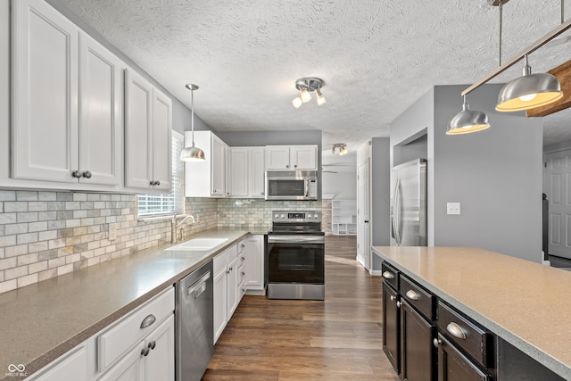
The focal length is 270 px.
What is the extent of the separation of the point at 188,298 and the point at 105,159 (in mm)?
984

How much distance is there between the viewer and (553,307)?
107cm

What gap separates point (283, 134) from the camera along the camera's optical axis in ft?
14.8

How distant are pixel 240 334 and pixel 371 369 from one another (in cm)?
128

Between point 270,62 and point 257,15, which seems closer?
point 257,15

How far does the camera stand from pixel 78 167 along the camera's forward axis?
49.3 inches

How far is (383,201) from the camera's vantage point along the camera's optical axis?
505 cm

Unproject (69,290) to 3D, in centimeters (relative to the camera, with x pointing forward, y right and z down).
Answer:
(130, -103, 47)

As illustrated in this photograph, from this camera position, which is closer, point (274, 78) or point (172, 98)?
point (274, 78)

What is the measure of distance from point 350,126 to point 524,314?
3555mm

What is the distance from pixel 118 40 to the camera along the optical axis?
1925 mm

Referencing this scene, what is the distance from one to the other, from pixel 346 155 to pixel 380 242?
287 centimetres

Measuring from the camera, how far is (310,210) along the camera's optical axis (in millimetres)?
4344

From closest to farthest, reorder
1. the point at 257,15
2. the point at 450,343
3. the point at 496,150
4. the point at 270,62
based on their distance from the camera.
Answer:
1. the point at 450,343
2. the point at 257,15
3. the point at 270,62
4. the point at 496,150

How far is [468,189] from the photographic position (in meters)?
2.72

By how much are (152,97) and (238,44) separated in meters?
0.72

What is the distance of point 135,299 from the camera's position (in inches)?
46.9

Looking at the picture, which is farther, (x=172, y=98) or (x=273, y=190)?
(x=273, y=190)

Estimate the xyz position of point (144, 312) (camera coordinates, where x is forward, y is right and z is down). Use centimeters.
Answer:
(129, -66, 57)

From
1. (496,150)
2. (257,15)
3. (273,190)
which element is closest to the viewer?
(257,15)

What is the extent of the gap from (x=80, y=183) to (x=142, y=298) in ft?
1.98

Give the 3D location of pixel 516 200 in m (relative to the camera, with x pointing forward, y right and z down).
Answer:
(2.68, 2.26, 0.10)

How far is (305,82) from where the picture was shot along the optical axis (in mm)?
2572
